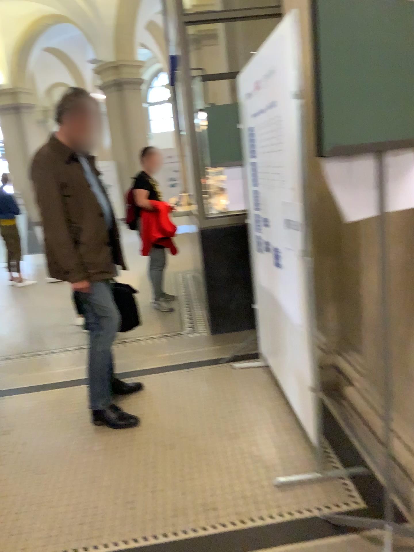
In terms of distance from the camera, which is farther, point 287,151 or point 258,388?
point 258,388

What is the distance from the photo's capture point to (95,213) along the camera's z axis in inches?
104

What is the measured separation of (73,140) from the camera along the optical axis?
259cm

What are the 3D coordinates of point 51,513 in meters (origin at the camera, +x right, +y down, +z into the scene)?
(-0.70, 1.07, 2.05)

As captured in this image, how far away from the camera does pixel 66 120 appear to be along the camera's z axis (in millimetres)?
2568

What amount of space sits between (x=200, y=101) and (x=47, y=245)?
1.65m

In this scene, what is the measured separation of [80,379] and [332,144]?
2784mm

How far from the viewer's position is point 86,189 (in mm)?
2617

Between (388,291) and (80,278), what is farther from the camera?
(80,278)

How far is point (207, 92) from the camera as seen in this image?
129 inches

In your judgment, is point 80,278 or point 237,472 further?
point 80,278

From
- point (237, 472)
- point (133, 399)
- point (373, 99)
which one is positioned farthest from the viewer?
point (133, 399)

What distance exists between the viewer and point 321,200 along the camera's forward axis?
2662mm

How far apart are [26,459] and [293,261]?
178 centimetres

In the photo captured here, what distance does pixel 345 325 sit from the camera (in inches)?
106

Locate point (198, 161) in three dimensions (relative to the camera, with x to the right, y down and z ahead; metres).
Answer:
(-0.08, -0.90, 3.64)

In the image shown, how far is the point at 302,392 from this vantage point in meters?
2.33

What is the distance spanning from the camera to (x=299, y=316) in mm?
2127

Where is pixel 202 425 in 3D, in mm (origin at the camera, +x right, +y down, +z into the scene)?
(-29, 858, 2611)

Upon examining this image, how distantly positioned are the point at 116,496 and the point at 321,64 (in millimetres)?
1951

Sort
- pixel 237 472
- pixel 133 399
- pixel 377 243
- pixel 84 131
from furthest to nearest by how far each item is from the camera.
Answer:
pixel 133 399 > pixel 84 131 > pixel 237 472 > pixel 377 243

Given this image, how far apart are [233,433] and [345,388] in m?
0.65

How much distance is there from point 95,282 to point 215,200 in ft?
4.53
